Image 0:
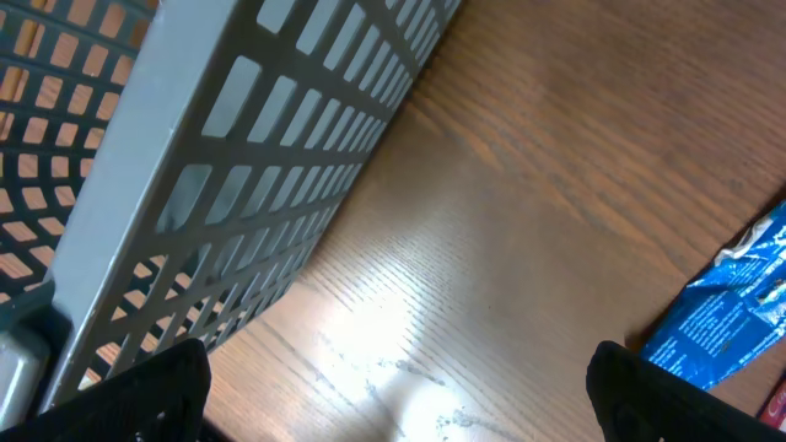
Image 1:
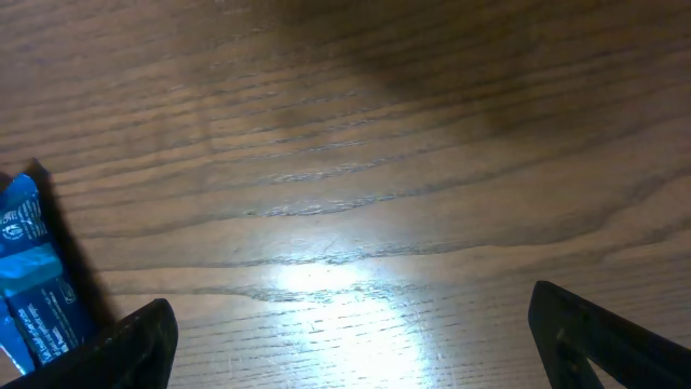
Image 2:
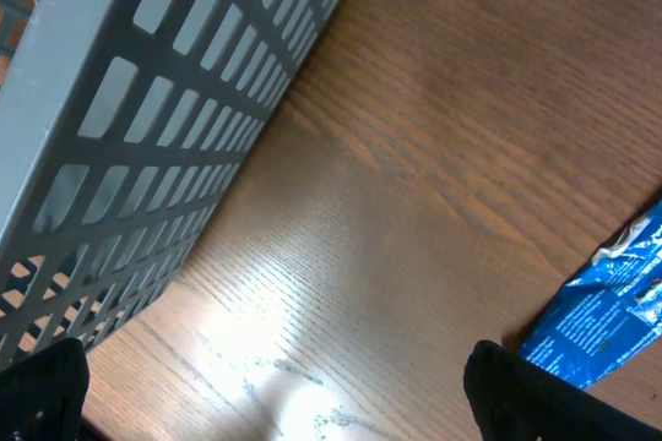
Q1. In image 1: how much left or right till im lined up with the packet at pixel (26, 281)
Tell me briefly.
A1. 15.3 centimeters to the left, approximately.

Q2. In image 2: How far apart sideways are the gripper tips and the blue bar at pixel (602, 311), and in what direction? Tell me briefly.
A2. 23.0 centimeters to the right, approximately.

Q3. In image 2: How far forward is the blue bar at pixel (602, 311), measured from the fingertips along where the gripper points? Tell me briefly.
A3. Roughly 14.9 centimeters.

